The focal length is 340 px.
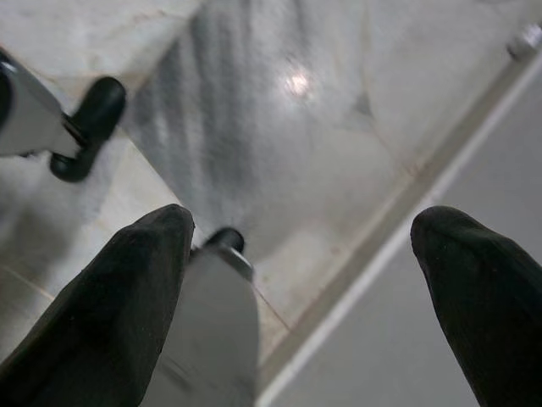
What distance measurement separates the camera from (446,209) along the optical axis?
94 mm

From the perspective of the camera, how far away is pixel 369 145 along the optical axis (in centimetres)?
62.6

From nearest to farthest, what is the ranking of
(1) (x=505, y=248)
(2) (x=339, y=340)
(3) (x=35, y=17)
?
(1) (x=505, y=248) → (2) (x=339, y=340) → (3) (x=35, y=17)

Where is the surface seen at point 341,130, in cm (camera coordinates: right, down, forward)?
(13.0, -12.5, 62.4)

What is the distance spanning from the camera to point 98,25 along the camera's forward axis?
59.4 centimetres

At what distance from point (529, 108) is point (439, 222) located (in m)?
0.53

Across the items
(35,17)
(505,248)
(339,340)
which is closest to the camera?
(505,248)

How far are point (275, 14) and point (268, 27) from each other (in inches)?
1.02

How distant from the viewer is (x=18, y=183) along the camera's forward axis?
60.6 cm

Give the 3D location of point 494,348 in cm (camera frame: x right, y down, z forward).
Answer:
(4.4, 3.0, 6.7)

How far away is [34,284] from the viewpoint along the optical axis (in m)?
0.61

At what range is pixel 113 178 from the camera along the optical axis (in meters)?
0.61

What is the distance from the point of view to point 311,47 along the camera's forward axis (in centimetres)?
61.6

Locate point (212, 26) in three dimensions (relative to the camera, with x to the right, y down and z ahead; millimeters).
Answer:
(-102, -305, 606)

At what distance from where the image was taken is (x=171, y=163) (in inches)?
24.19

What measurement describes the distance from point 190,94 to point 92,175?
226mm

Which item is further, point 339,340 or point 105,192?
point 105,192

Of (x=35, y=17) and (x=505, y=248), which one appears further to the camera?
(x=35, y=17)

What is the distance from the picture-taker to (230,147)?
2.028 ft

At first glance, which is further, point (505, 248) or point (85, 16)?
point (85, 16)

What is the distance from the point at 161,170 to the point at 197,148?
3.00 inches

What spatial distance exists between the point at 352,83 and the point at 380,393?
0.49m

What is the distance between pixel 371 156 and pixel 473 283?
58.1 centimetres
